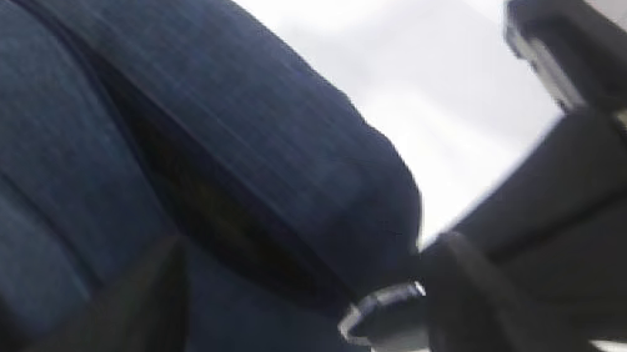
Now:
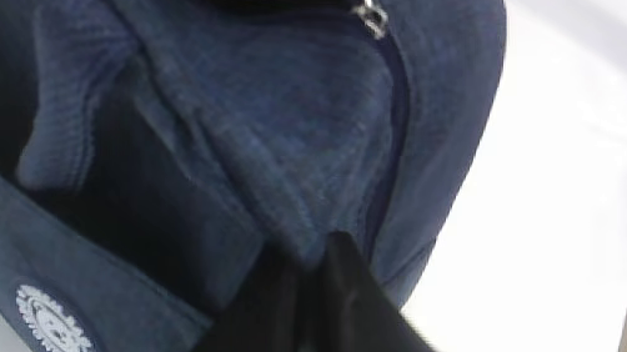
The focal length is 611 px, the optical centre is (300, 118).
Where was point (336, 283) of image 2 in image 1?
on the gripper
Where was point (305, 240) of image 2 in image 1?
moved
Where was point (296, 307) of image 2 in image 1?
on the gripper
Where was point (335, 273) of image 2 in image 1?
on the gripper
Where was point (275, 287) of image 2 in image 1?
on the gripper
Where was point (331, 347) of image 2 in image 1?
on the gripper
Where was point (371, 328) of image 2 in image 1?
on the gripper
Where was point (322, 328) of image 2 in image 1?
on the gripper
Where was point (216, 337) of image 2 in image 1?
on the gripper
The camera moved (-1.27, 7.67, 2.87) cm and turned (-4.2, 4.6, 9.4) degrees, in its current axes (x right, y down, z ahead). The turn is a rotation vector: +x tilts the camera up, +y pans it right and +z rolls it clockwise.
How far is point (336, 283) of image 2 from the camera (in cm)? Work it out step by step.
Same point in image 1: it moves with the camera, so can't triangulate
Estimated depth ≈ 9.4 cm
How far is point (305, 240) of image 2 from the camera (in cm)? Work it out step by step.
Same point in image 1: it moved, so can't triangulate
Estimated depth ≈ 9.5 cm
